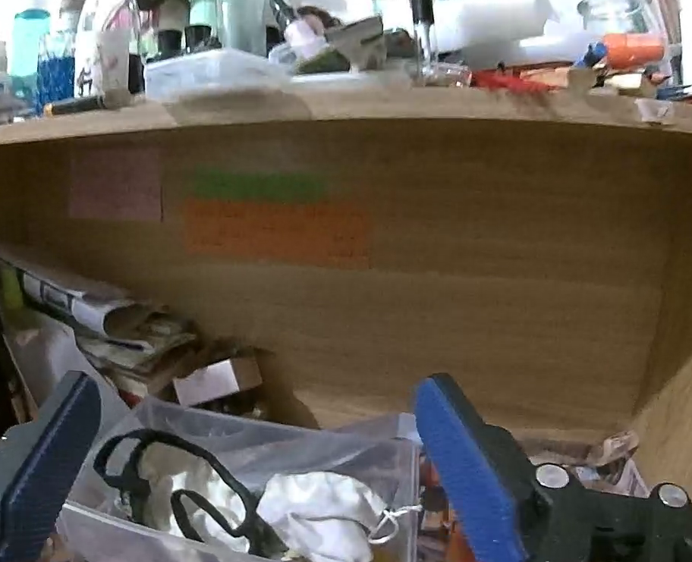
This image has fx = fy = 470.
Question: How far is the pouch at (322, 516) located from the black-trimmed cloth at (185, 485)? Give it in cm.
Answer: It's about 11.7 centimetres.

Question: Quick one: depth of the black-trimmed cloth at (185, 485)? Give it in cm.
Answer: It's roughly 31.4 centimetres from the lens.

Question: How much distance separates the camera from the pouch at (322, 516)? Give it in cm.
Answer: That's 26.4 centimetres.

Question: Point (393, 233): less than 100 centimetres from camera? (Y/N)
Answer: Y

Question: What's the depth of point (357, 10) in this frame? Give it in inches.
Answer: I'd estimate 16.2 inches.

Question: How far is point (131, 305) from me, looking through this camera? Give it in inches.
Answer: Close to 18.8 inches.

